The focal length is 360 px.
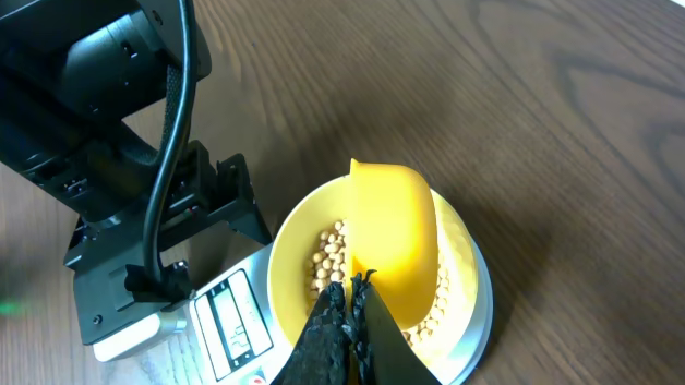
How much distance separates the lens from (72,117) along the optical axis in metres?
0.174

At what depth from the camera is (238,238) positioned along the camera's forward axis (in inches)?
12.70

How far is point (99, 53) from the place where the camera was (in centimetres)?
15.1

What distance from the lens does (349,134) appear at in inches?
13.21

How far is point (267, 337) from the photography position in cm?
26.2

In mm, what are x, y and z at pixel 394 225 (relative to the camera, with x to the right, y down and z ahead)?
(16, 10, 109)

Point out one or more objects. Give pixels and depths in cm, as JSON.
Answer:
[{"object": "scoop", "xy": [394, 235], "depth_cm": 10.8}, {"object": "beans", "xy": [332, 256], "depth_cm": 24.3}, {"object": "bowl", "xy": [288, 251], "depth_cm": 22.7}]

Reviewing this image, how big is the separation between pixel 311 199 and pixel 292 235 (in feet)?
0.087

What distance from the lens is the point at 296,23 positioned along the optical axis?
41.3 centimetres

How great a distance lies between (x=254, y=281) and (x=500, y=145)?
0.751 feet

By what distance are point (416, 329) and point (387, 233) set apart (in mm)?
131

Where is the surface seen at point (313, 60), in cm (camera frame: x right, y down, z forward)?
(-3.1, -14.4, 38.3)

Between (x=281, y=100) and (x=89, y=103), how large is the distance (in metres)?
0.223

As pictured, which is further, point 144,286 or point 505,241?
point 505,241

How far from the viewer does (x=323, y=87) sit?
0.365 m

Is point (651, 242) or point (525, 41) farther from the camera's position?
point (525, 41)

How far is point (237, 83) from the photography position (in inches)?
15.73

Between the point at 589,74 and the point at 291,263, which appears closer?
the point at 291,263
